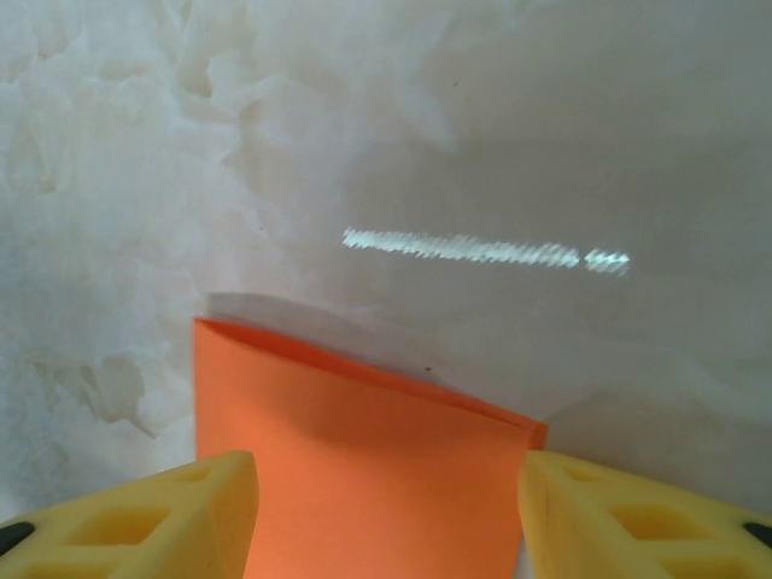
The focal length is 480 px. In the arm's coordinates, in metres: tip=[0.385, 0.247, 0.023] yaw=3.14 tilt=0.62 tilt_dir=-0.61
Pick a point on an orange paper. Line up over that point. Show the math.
Orange paper: at (387, 471)
Going straight down, the gripper lands at: (415, 451)
Gap right in the image ≈ -0.007 m
Gap up in the image ≈ -0.006 m
Image right, in the arm's axes = (cos(yaw), sin(yaw)) = (cos(3.14), sin(3.14)) = (-1.000, 0.002)
Image up, in the arm's axes = (-sin(yaw), cos(yaw)) = (-0.002, -1.000)
Move = gap right * image right + gap up * image up = -0.007 * (-1.000, 0.002) + (-0.006) * (-0.002, -1.000) = (0.007, 0.006) m
Goal = tip + move = (0.385, 0.247) + (0.007, 0.006) = (0.392, 0.253) m
Distance to move = sqrt(0.007^2 + 0.006^2) = 0.009 m
Lined up already (within 0.02 m)? 0.009 < 0.02, so yes
